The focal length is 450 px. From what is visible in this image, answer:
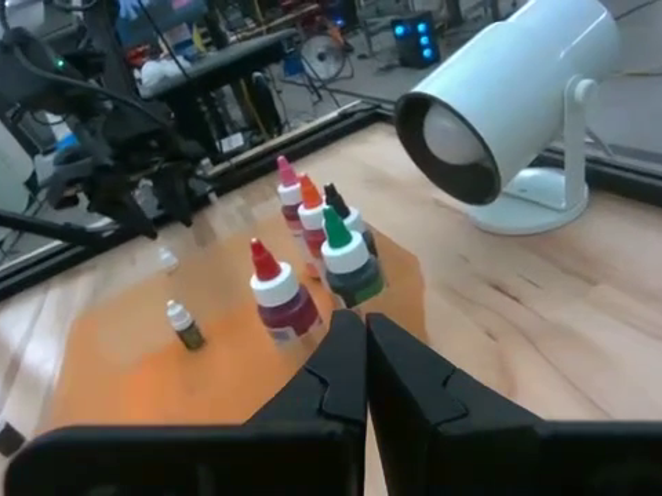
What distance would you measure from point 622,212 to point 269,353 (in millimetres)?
311

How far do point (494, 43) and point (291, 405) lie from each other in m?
0.343

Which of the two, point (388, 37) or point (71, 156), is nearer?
point (71, 156)

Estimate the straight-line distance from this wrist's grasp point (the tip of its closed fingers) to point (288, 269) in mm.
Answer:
165

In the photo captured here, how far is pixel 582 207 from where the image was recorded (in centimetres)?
38.2

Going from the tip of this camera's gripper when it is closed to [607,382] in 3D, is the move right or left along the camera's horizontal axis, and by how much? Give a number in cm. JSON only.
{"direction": "right", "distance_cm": 14.7}

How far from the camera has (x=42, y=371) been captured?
45.6 cm

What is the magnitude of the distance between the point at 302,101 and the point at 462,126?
15.281 ft

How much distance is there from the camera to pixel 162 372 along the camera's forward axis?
388 mm

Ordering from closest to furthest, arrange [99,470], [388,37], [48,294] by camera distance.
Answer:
[99,470] < [48,294] < [388,37]

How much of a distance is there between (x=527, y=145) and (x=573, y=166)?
0.184ft

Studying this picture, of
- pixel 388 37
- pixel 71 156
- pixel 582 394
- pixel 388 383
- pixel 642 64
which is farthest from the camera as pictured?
pixel 388 37

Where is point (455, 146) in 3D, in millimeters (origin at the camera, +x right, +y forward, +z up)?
(99, 359, 81)

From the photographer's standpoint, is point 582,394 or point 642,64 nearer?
point 582,394

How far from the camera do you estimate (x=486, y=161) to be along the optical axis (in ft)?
1.169

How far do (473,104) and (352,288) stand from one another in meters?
0.153

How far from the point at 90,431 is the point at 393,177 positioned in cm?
55.2

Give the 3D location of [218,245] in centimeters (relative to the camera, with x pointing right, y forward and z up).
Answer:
(-10.4, 41.1, 0.2)

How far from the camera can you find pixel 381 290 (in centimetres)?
28.5

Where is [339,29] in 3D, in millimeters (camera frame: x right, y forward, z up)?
(100, 5180, 2533)

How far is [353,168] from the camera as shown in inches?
24.96

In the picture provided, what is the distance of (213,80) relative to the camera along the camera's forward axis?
121.6cm

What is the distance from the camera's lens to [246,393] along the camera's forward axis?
0.334 m

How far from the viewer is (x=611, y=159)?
40.6 cm

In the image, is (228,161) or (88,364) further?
(228,161)

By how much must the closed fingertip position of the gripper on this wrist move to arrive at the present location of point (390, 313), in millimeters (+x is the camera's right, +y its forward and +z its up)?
(30, 178, -23)

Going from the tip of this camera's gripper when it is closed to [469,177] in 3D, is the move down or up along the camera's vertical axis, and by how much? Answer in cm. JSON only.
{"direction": "up", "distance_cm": 7.7}
